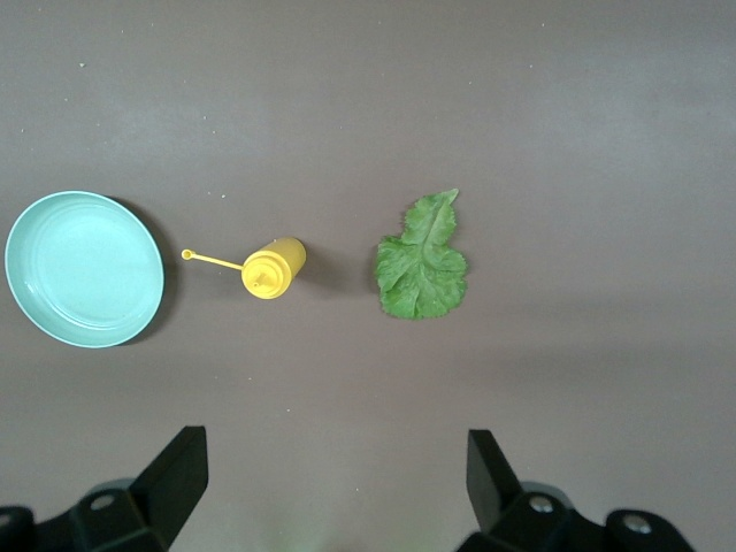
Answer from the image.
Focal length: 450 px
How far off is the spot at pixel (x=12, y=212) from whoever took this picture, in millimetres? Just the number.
562

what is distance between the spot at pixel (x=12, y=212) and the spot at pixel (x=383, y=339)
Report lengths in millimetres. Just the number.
502

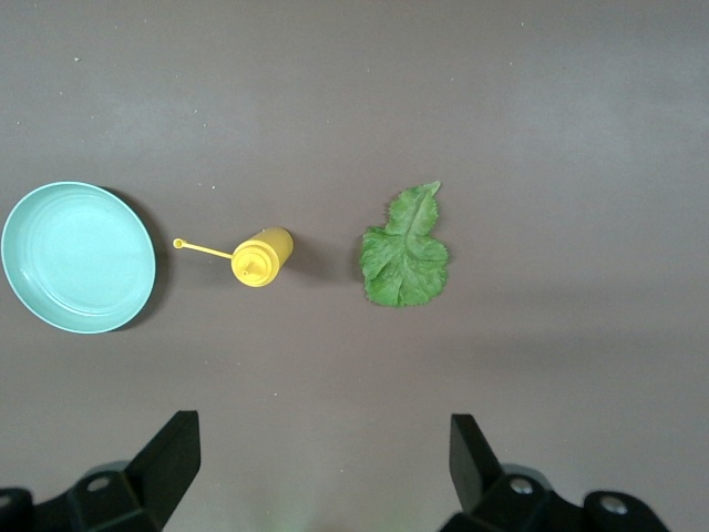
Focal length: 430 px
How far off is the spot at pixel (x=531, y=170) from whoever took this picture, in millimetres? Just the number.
541

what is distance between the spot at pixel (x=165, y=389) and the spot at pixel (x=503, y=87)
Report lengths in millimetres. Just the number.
605

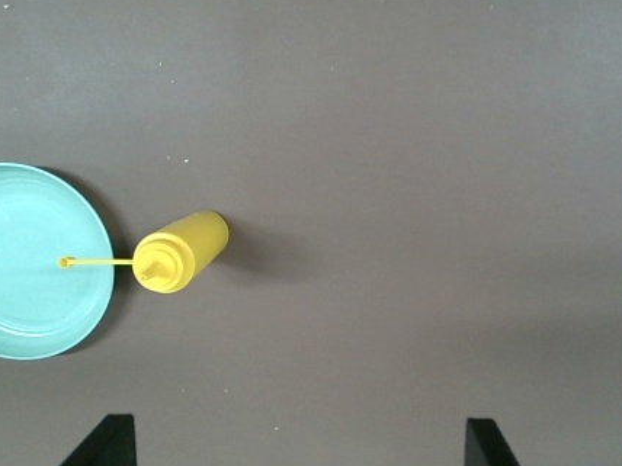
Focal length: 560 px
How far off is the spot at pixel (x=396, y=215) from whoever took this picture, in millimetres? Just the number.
554

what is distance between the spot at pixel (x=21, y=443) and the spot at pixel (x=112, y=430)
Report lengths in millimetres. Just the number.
584

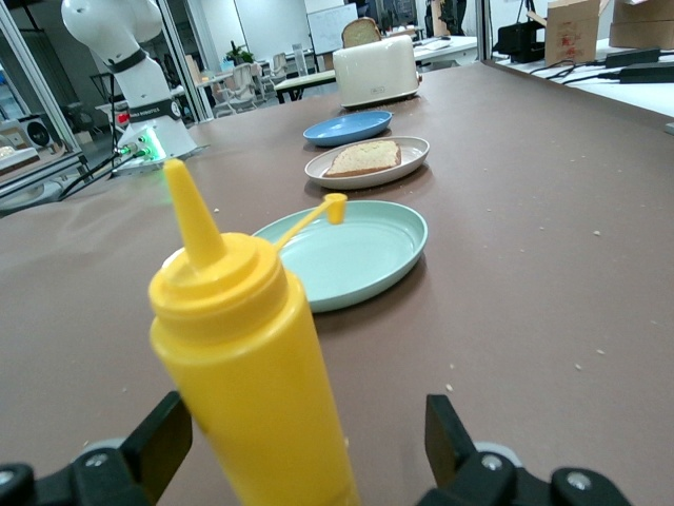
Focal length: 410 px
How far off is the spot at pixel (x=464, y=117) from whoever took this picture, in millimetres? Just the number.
839

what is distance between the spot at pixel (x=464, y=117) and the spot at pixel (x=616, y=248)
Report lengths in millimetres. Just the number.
573

